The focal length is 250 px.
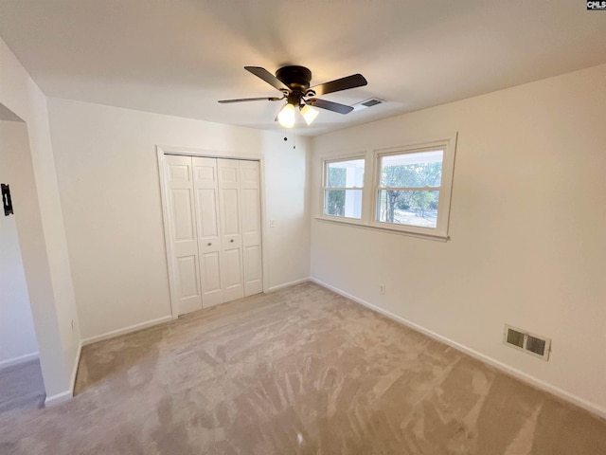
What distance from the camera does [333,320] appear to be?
3.05 meters

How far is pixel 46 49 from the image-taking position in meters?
1.47

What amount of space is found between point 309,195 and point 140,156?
2371 mm

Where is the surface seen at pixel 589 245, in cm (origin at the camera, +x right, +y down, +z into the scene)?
(203, 13, 177)

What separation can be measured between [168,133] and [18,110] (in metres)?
1.37

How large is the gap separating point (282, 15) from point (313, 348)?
2616 millimetres

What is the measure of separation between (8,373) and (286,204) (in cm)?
333

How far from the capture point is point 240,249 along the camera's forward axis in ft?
11.9

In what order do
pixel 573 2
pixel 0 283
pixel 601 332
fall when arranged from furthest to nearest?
pixel 0 283, pixel 601 332, pixel 573 2

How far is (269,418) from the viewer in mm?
1749

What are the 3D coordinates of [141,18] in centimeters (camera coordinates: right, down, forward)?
(-78, -101, 121)

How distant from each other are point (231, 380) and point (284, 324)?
94 centimetres

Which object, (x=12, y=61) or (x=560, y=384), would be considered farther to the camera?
(x=560, y=384)

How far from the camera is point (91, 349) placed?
2520 mm

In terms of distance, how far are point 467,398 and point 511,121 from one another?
223 cm

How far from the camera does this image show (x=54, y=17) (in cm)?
120

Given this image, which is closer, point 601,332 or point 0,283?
point 601,332

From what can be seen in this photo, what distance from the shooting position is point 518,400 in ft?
6.26

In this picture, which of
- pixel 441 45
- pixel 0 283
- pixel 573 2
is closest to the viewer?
pixel 573 2

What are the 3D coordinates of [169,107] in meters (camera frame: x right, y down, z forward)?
(-1.36, -1.23, 2.54)

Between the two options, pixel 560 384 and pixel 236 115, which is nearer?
pixel 560 384

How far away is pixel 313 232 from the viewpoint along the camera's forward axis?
13.8 feet

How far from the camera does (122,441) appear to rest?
62.7 inches
